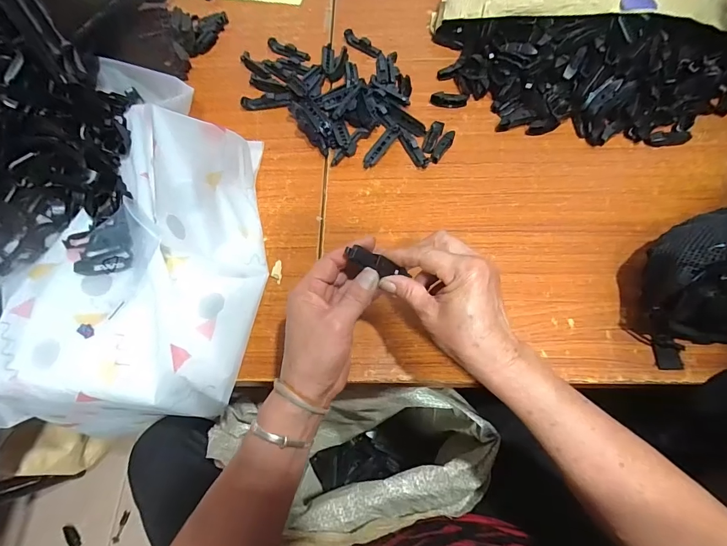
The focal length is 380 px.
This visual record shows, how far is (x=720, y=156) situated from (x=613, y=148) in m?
0.133

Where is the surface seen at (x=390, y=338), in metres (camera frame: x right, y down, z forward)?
(0.030, 0.071, 0.414)

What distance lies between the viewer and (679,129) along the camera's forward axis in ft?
1.700

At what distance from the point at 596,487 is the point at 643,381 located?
0.165 m

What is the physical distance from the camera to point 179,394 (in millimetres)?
396

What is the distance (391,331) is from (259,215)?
220mm

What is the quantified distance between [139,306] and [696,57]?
2.591 ft

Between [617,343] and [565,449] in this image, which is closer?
[565,449]

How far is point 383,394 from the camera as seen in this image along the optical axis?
47.3 cm

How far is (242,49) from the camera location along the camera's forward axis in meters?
0.618

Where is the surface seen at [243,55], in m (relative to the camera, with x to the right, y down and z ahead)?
(-0.190, -0.343, 0.600)

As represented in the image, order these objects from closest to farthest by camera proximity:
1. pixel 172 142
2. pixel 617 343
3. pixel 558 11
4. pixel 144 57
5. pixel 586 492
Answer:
1. pixel 586 492
2. pixel 172 142
3. pixel 617 343
4. pixel 558 11
5. pixel 144 57

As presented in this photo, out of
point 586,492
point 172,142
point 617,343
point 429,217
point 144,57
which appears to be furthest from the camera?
point 144,57

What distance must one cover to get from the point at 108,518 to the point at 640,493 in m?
1.041

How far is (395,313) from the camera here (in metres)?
0.424

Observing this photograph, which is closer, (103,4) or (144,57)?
(103,4)

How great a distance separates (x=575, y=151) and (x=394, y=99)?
262 mm

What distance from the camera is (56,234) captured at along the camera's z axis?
46.3 centimetres

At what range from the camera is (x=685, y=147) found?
511 mm

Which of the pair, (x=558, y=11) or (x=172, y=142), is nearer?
(x=172, y=142)

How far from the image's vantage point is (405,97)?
0.547 meters

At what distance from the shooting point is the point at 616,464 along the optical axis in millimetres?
273

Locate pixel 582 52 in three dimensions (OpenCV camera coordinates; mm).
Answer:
(305, -307, 529)
